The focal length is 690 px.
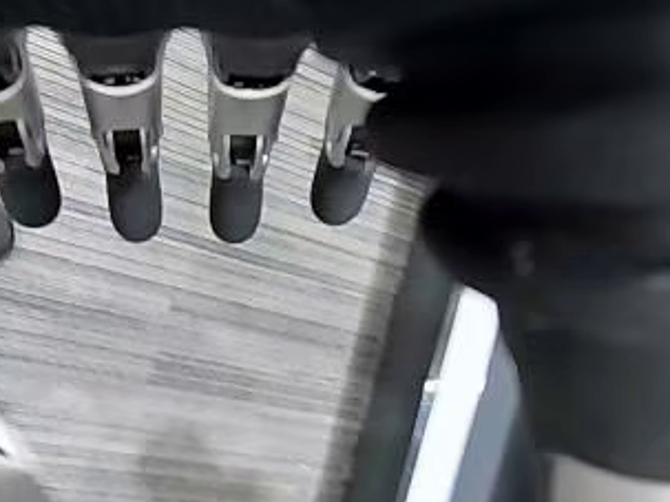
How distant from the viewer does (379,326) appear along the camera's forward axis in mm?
796

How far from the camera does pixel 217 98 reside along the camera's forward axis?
15.0 centimetres

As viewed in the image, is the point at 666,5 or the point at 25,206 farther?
the point at 25,206

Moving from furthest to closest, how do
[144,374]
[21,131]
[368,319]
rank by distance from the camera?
1. [368,319]
2. [144,374]
3. [21,131]

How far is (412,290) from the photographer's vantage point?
77.8cm

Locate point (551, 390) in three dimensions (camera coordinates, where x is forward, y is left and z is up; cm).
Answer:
(7.7, -2.3, -1.5)

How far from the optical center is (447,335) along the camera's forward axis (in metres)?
0.69

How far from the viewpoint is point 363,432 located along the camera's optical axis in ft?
2.57

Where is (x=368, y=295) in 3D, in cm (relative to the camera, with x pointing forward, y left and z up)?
(78.3, -3.5, -5.0)

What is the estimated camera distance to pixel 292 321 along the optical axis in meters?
0.73

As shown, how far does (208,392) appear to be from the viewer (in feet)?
2.22

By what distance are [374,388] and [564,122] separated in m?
0.75

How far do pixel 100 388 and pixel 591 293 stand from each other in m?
0.61

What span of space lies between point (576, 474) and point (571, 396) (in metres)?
0.01

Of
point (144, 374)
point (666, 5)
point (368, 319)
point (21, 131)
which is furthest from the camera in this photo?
point (368, 319)

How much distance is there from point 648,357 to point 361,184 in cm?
9.9

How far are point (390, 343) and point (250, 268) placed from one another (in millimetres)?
196

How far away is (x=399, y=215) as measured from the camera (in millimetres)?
798

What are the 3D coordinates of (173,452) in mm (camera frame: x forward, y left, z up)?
(657, 161, -200)

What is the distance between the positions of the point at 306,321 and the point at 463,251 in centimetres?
66.6

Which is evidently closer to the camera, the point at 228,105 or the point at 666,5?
the point at 666,5

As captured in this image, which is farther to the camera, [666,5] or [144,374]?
[144,374]

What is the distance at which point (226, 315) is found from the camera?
2.239ft
